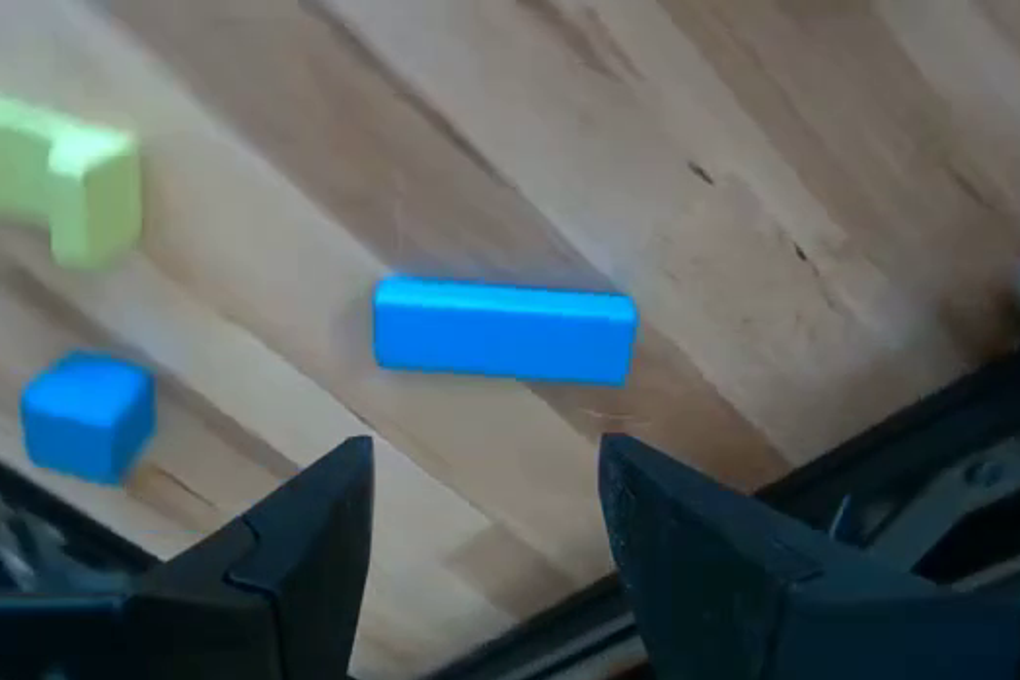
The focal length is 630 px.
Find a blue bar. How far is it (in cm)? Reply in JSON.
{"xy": [505, 326], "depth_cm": 18.4}
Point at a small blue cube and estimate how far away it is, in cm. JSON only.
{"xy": [86, 414], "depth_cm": 20.4}
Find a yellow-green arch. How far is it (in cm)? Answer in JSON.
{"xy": [0, 166], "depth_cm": 17.4}
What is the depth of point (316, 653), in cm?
7.2
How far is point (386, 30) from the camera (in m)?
0.163
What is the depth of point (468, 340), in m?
0.187
